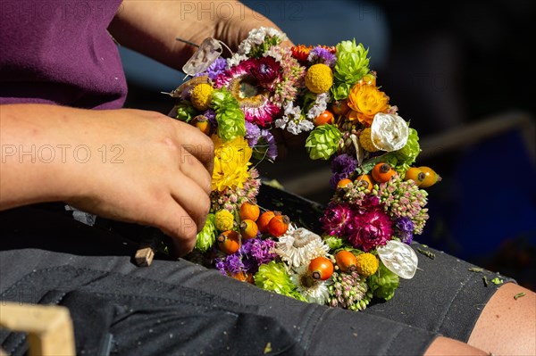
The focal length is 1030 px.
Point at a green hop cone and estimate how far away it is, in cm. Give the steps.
Location: (348, 67)
Opposite edges: (339, 99), (355, 39)
Apparent span = sqrt((355 - 339)^2 + (99 - 39)^2) = 62 px
Actual span ≈ 5.1 cm
Distance = focal length * actual span / apparent span = 1030 * 5.1 / 62 = 84.7 cm
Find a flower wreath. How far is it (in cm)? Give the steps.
Location: (332, 135)
Opposite edges: (241, 44), (372, 295)
Apparent span = sqrt((372 - 241)^2 + (295 - 44)^2) = 283 px
Actual span ≈ 23.4 cm
Distance = focal length * actual span / apparent span = 1030 * 23.4 / 283 = 85.2 cm
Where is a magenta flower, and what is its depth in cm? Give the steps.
Location: (253, 88)
Opposite edges: (241, 62), (268, 125)
Apparent span = sqrt((268 - 241)^2 + (125 - 62)^2) = 69 px
Actual span ≈ 5.8 cm
Distance = focal length * actual span / apparent span = 1030 * 5.8 / 69 = 86.6 cm
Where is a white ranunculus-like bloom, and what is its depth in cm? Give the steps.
Location: (300, 247)
Opposite edges: (275, 248), (327, 245)
Apparent span = sqrt((327 - 275)^2 + (248 - 245)^2) = 52 px
Actual span ≈ 4.2 cm
Distance = focal length * actual span / apparent span = 1030 * 4.2 / 52 = 83.2 cm
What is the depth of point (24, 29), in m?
0.759
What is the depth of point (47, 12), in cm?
77.1
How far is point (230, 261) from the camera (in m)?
0.833
